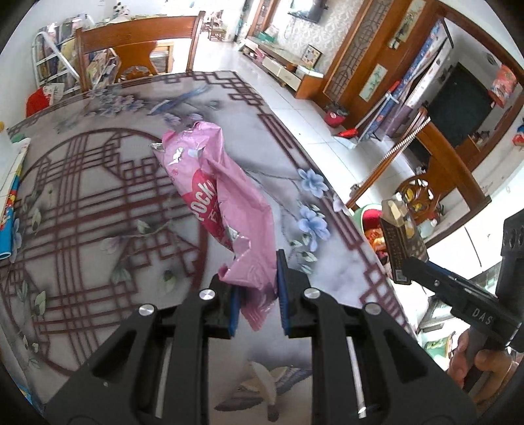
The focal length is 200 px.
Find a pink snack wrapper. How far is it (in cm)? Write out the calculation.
Location: (222, 198)
Opposite edges: (209, 232), (267, 202)
Apparent size = √((267 − 209)² + (232 − 202)²) = 65 px
Actual size ≈ 3.8 cm
Distance from the camera = focal length × actual size / apparent size = 200 × 3.8 / 65 = 11.7 cm
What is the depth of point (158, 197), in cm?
25.9
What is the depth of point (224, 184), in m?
0.117
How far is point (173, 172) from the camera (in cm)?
11.6
